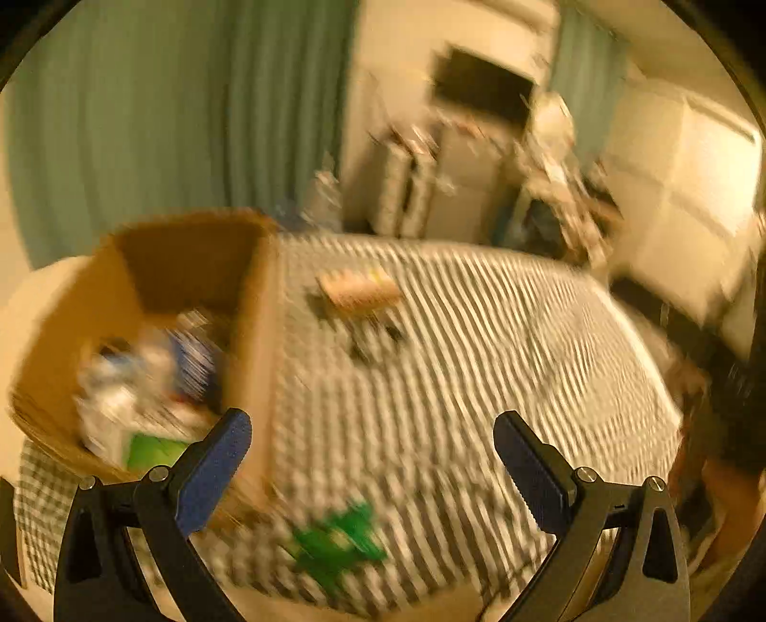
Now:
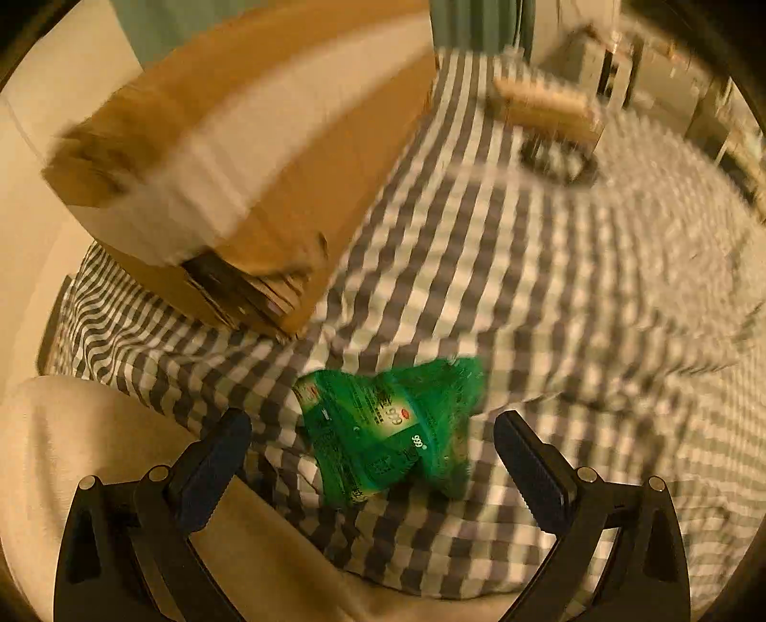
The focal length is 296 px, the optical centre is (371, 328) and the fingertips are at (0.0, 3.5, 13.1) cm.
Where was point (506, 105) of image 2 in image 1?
[329, 302]
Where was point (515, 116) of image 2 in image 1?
[336, 311]
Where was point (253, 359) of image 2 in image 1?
[246, 540]
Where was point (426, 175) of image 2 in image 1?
[291, 393]
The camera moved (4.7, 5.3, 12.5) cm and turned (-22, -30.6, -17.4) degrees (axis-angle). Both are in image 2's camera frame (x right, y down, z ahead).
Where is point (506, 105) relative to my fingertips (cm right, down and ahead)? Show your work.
In image 1: (329, 302)
Lens distortion: too large to triangulate
Estimated depth: about 18.4 cm
Right of the camera: about 11.9 cm
Down from the camera: about -19.7 cm
From the fingertips = (right, down, depth) - fingertips = (11.9, -19.7, 18.4) - (0.0, 3.5, 13.1) = (11.9, -23.2, 5.3) cm
Between the fingers? no
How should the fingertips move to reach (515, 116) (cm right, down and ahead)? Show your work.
In image 1: (336, 311)
Lens distortion: too large to triangulate
Estimated depth: about 19.0 cm
Right of the camera: about 12.9 cm
Down from the camera: about -18.9 cm
From the fingertips = (right, down, depth) - fingertips = (12.9, -18.9, 19.0) - (0.0, 3.5, 13.1) = (12.9, -22.4, 5.9) cm
Between the fingers? no
